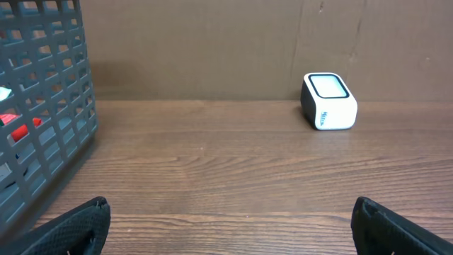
Advance the TCP 48 centimetres along its approach direction: would it remain short of the white barcode scanner?
no
Which side of the fingers is the white barcode scanner on, and how far over, in cm? Tell me briefly.
From here, 20.0 centimetres right.
